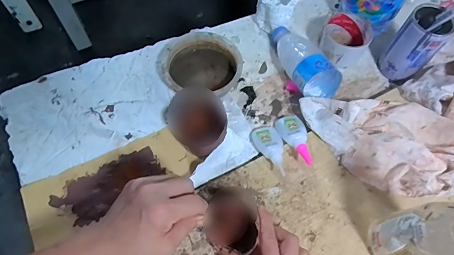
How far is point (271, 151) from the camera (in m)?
0.465
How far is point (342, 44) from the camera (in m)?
0.543
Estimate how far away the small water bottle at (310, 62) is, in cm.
52.5
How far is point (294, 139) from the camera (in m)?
0.472
